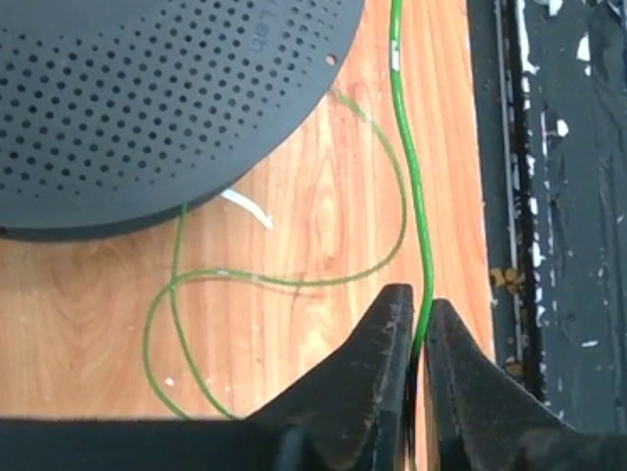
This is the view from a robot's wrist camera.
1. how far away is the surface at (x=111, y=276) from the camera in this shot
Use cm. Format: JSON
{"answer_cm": 28.2}
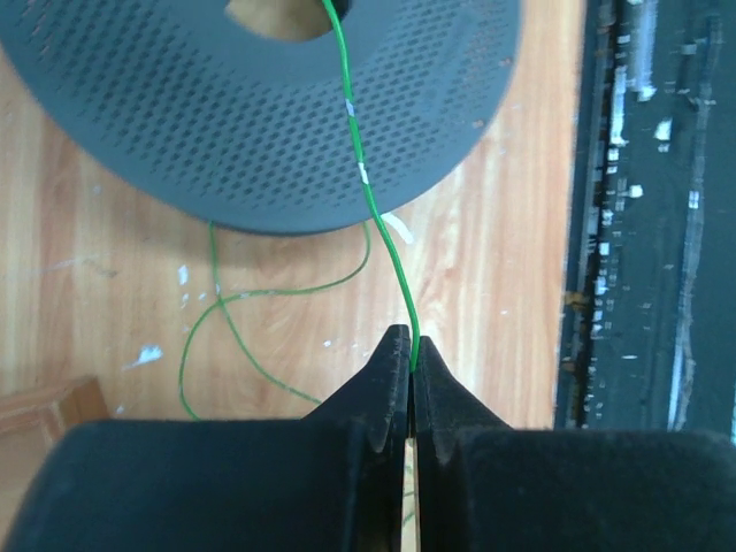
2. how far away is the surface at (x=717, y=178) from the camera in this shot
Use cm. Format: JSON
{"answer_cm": 30.6}
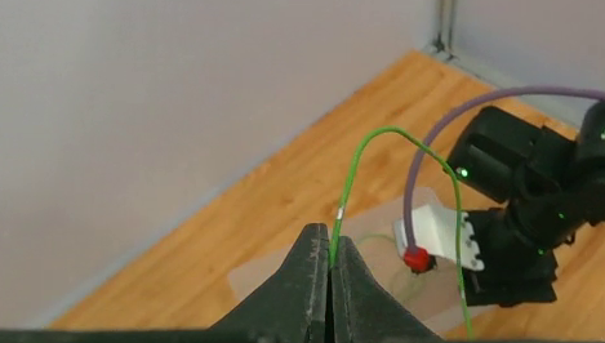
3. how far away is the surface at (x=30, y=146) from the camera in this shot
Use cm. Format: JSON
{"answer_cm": 61.5}
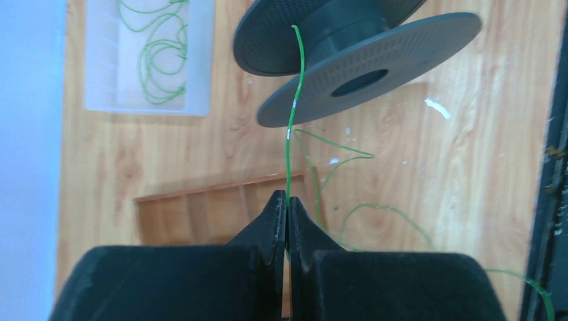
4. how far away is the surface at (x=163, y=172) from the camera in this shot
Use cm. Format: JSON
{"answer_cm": 44.6}
